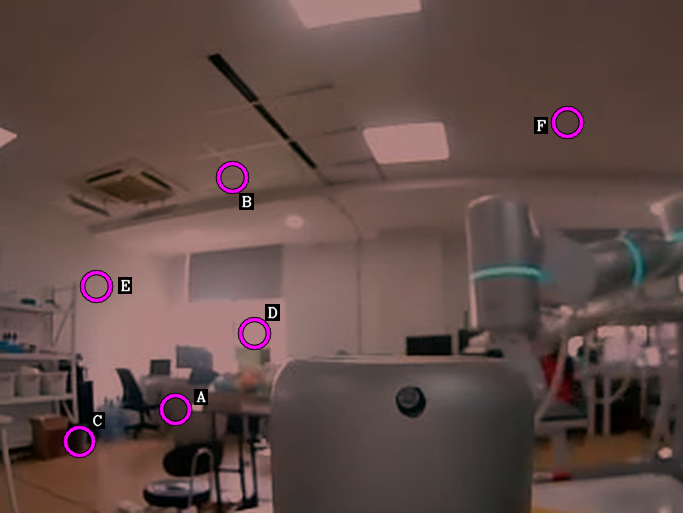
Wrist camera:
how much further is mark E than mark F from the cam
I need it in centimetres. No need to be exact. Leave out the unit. 192
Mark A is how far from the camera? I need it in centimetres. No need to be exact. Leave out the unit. 451
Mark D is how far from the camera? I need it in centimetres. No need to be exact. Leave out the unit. 528
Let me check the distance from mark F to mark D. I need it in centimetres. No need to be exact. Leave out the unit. 404
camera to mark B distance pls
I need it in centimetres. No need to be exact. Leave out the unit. 415
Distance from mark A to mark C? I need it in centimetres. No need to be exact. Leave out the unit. 117
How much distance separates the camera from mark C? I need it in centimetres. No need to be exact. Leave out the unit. 372
